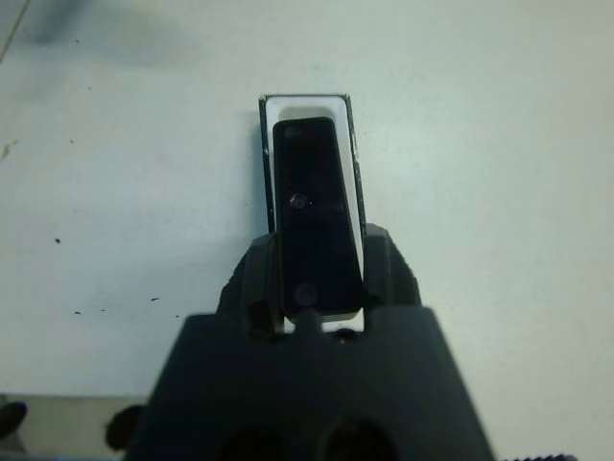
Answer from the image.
Question: What's the distance to pixel column 128, row 287 from the camera position? [inches] Digits only.
Answer: 5.9

Question: Would you say pixel column 552, row 407 is behind pixel column 129, row 329, depth-wise, from the camera's view? Yes or no?
Answer: Yes.

Question: Distance from pixel column 552, row 407 to pixel column 128, row 287? [inches] Digits only.
Answer: 10.0

Question: What's the distance from my viewpoint to pixel column 418, row 109? [inches] Digits only.
Answer: 7.5

